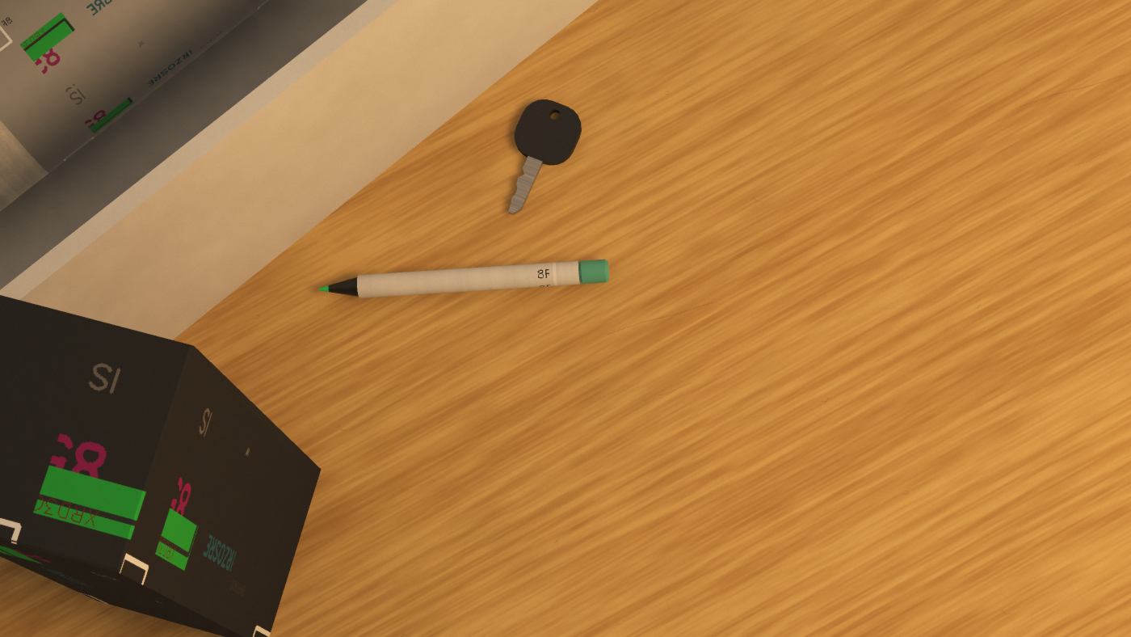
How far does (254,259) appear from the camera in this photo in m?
0.860

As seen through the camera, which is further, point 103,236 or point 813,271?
point 813,271

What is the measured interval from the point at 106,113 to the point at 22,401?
8.29 inches

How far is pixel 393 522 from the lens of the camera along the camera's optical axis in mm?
843

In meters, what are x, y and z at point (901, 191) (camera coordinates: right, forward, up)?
(0.126, 0.857, 0.048)

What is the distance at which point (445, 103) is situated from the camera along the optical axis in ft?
2.838

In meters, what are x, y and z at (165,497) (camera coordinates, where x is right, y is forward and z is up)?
(-0.118, 0.673, -0.053)

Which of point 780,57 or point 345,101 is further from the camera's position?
point 780,57

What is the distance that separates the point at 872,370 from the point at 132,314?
27.0cm

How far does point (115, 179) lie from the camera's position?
2.899 ft

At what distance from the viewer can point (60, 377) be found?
664mm

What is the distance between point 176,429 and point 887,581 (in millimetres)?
283

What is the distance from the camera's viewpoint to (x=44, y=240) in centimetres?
88.0

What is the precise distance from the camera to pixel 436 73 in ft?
2.746

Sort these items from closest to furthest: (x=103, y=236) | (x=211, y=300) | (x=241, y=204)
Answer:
1. (x=103, y=236)
2. (x=241, y=204)
3. (x=211, y=300)

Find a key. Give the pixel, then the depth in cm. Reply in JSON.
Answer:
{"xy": [543, 142], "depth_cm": 87.1}

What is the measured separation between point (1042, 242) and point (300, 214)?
27.7cm

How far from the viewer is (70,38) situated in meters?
0.824
